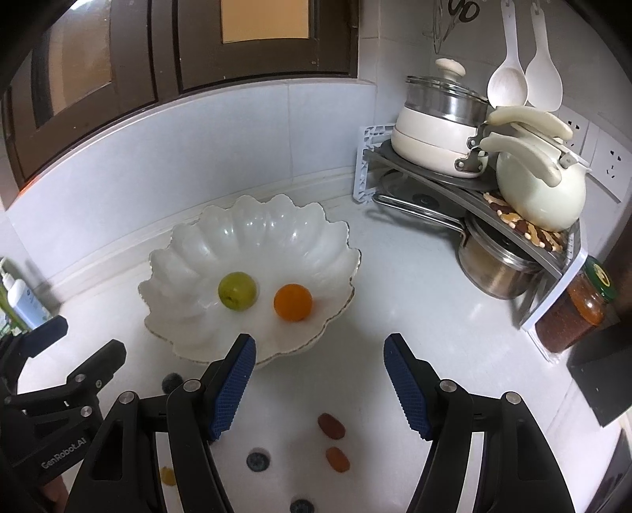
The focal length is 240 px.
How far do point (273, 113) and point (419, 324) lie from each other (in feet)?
1.299

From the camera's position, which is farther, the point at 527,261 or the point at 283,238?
the point at 283,238

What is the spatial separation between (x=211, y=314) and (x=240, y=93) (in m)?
0.334

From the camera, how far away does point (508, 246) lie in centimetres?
26.0

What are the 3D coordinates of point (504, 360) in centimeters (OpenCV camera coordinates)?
(25.3, 12.4, 24.6)

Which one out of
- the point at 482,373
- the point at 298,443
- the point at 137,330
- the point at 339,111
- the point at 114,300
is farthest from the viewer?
the point at 339,111

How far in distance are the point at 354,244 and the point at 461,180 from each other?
207 millimetres

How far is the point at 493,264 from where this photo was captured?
0.950 feet

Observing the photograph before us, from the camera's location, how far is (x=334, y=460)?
177 millimetres

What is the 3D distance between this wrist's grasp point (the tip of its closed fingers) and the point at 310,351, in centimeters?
15.6

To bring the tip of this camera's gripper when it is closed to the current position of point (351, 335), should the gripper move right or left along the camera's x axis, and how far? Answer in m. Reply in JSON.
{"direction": "right", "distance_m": 0.038}

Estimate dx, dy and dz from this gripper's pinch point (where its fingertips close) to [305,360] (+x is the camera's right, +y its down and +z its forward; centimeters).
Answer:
(-1.8, 6.6, 13.6)

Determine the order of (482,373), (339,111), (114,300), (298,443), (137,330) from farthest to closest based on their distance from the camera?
(339,111) → (114,300) → (137,330) → (482,373) → (298,443)

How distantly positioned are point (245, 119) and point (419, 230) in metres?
0.370

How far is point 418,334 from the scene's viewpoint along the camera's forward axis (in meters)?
0.286

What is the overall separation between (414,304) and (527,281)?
8.06 inches

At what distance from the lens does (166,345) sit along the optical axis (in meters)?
0.268

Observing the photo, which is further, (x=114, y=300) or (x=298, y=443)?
(x=114, y=300)

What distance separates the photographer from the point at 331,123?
0.401 m

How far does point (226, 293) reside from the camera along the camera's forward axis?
0.275m

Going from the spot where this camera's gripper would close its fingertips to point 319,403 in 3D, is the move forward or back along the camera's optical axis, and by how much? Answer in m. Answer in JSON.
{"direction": "forward", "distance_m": 0.100}

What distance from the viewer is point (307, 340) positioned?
21.5 centimetres

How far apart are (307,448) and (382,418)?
0.273 ft

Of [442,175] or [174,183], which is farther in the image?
[174,183]

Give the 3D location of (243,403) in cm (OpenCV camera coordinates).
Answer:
(-8.2, 14.4, 22.6)

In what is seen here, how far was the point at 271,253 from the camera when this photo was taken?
36.9 cm

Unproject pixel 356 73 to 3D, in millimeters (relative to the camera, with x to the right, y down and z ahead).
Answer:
(81, -427, 396)
